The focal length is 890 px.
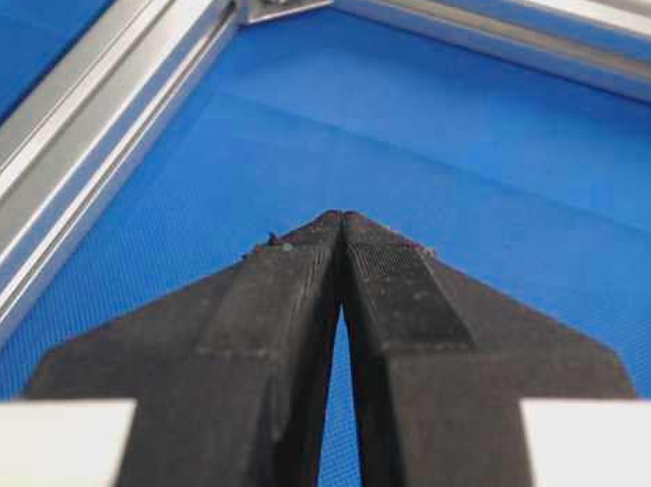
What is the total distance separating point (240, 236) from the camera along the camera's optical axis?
10.86 inches

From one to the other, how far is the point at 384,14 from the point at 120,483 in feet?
0.961

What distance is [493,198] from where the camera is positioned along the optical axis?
291mm

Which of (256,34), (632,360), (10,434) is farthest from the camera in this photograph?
(256,34)

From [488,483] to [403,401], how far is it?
1.0 cm

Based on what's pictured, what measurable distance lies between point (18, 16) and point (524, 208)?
7.86 inches

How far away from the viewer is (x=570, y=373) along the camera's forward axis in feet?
0.240

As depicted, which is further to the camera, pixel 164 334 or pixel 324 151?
pixel 324 151

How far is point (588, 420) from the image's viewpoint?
0.068 meters

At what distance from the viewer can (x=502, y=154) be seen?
11.92 inches

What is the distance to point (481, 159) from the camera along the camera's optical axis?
0.987 feet

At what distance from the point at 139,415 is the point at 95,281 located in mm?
201

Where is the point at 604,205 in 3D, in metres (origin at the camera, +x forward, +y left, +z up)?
(0.291, -0.092, 0.012)

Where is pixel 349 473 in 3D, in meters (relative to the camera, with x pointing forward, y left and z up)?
(0.232, -0.006, -0.059)

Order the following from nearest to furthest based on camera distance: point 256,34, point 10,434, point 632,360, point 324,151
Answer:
point 10,434, point 632,360, point 324,151, point 256,34

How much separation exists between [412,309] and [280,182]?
0.201 m

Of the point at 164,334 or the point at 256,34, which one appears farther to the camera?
the point at 256,34

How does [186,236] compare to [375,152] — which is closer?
[186,236]

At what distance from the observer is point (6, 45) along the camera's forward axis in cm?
32.1

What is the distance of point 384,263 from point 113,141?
18.1 cm

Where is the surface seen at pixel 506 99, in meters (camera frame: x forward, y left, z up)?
(0.319, -0.065, 0.052)

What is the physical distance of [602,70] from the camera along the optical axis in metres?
0.314

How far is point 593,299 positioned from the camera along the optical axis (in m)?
0.269
